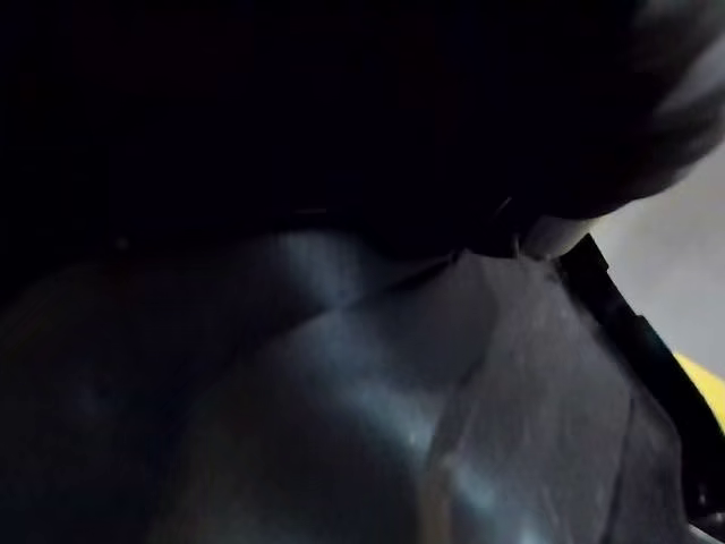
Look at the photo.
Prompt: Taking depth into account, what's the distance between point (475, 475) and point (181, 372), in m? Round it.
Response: 0.06

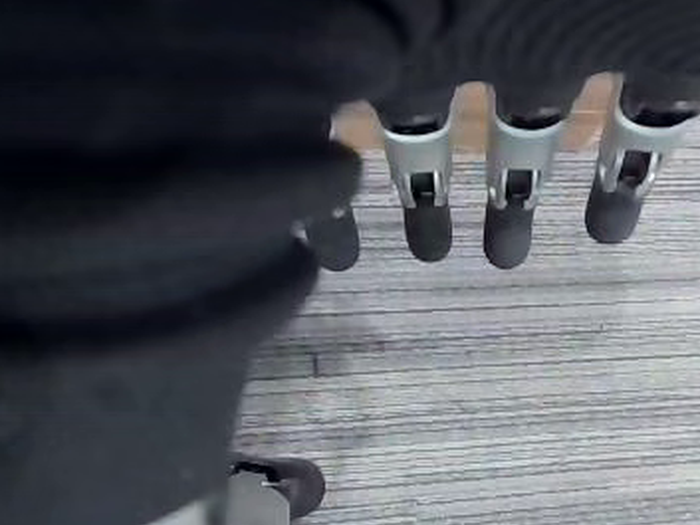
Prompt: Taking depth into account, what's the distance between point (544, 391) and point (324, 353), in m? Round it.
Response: 0.22

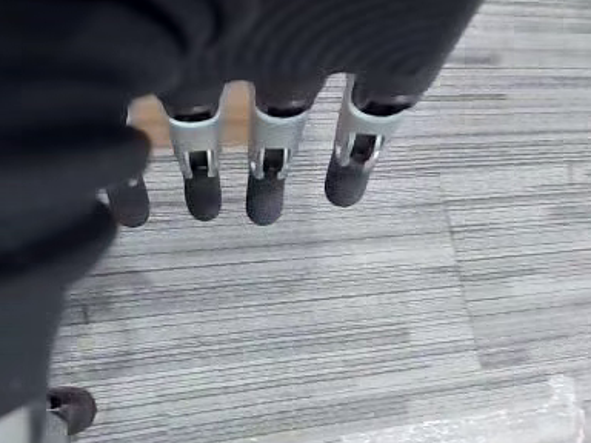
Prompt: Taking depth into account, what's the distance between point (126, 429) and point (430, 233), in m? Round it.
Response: 0.52

